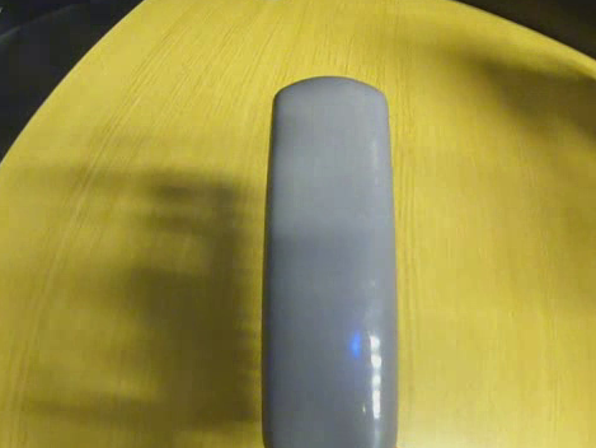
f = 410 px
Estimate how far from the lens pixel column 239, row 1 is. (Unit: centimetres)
44.9 cm
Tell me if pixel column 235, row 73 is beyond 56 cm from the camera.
no
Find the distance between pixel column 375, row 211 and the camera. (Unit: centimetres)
10.8 cm
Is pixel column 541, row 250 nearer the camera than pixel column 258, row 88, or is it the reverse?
pixel column 541, row 250
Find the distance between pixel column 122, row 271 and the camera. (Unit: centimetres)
24.6 cm
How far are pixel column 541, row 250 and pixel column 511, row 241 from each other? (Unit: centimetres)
3.2 cm
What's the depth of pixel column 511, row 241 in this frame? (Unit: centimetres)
29.7 cm
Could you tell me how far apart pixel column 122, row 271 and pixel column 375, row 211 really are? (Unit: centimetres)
19.7 cm
